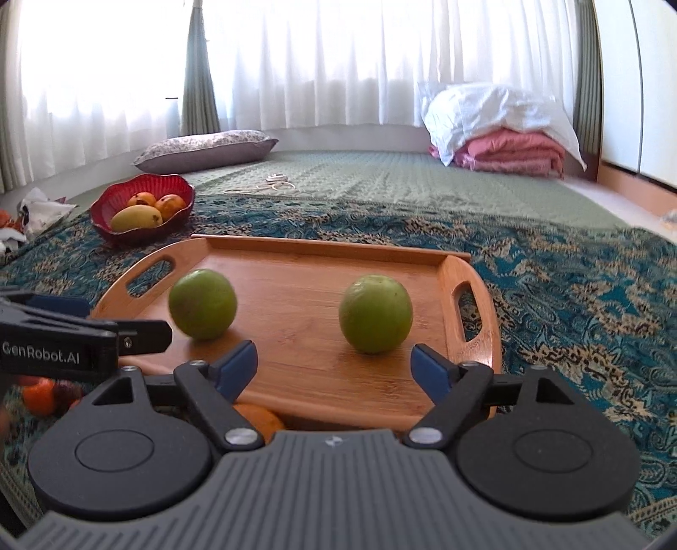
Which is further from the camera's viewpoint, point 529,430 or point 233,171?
point 233,171

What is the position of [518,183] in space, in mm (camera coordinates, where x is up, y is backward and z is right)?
(305, -951, 639)

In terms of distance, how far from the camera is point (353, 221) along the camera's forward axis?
51.2 centimetres

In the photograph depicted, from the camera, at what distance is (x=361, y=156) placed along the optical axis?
140.9cm

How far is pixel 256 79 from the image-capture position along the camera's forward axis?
1.522m

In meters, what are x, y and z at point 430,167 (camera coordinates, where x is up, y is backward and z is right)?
(0.403, -1.158, 0.371)

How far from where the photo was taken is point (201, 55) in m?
1.352

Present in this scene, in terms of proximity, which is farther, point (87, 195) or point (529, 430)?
point (87, 195)

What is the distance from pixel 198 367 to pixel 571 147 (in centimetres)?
154.2

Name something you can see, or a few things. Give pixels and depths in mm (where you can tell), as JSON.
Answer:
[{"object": "red bowl", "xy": [106, 202], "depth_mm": 497}, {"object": "orange fruit", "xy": [258, 419]}, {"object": "wooden tray", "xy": [295, 250], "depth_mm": 397}]

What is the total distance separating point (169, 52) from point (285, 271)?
1.852 meters

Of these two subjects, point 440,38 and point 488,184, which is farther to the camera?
point 440,38

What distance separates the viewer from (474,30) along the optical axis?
3.834 feet

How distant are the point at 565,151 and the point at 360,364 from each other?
4.592ft

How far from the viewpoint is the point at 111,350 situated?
93mm

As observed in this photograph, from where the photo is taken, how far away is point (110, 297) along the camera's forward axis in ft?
0.856

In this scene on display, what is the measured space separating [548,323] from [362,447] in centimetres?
29.2

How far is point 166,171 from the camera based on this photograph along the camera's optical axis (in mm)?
1233
